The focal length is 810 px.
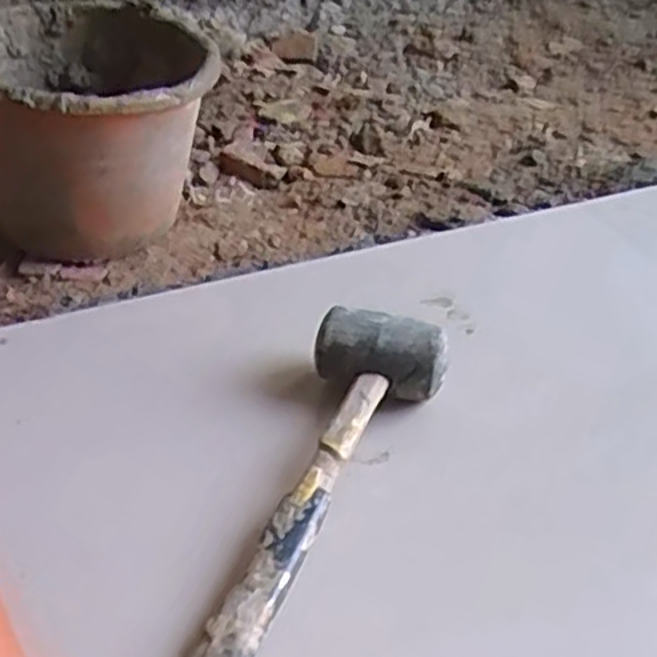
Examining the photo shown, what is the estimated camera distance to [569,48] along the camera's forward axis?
1315 mm

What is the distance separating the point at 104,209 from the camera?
76.7cm

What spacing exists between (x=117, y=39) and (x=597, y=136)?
615mm

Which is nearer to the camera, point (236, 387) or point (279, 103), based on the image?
point (236, 387)

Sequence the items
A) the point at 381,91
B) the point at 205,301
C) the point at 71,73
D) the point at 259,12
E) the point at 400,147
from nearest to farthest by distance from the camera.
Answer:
the point at 205,301 → the point at 71,73 → the point at 400,147 → the point at 381,91 → the point at 259,12

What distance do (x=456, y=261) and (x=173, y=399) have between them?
0.29m

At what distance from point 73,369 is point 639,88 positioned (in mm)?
923

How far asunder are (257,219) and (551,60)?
0.68m

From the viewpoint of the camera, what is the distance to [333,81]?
4.095 ft

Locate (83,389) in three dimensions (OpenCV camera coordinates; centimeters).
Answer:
(-20.3, 5.1, 66.7)

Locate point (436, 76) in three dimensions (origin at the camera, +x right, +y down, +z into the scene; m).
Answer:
(0.168, -0.392, 1.255)

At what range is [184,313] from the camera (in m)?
0.73

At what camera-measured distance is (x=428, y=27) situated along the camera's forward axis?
1375 millimetres

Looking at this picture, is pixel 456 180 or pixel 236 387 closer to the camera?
pixel 236 387

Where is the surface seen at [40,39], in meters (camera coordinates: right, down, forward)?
(-0.309, -0.310, 0.849)

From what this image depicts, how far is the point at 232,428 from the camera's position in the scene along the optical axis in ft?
2.00

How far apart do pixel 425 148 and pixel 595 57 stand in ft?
1.50

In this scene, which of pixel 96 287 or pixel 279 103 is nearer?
pixel 96 287

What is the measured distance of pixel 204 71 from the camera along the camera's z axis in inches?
28.98

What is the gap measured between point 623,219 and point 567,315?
0.601ft

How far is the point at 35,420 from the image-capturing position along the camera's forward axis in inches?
25.12

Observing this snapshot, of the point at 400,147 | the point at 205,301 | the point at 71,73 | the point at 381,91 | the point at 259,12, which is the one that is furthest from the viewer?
the point at 259,12

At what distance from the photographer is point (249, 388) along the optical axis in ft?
2.07
